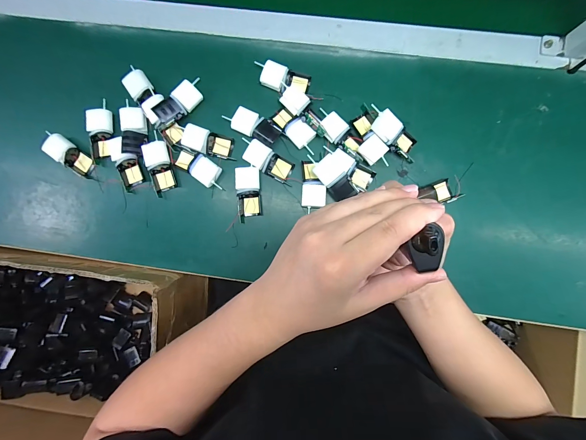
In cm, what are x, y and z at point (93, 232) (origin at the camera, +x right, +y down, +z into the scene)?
(-32.7, 2.1, 45.1)

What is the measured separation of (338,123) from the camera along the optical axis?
0.42 meters

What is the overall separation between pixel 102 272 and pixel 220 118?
0.29m

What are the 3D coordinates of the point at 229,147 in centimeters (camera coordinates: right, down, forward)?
(-10.4, -11.8, 45.2)

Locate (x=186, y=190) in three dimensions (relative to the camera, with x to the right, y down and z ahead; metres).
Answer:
(-0.174, -0.049, 0.449)

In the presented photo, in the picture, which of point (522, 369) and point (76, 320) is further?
point (76, 320)

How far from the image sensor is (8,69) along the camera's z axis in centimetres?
47.9

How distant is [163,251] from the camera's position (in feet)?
1.48

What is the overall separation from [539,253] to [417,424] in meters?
0.34

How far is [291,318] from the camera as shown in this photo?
208mm

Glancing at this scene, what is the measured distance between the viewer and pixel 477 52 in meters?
0.44

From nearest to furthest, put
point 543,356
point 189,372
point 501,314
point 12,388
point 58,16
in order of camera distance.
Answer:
1. point 189,372
2. point 501,314
3. point 58,16
4. point 12,388
5. point 543,356

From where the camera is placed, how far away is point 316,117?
42.6cm

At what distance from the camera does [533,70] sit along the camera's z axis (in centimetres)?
43.4

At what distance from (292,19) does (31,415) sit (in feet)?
2.99

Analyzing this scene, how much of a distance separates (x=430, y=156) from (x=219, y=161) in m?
0.34

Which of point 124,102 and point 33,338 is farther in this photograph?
point 33,338

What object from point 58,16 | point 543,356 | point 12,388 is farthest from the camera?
point 543,356

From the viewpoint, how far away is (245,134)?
43.5 centimetres

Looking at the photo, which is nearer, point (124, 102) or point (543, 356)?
point (124, 102)

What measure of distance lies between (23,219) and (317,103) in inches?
20.37

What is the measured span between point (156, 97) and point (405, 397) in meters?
0.52

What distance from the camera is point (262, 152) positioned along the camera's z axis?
436 mm
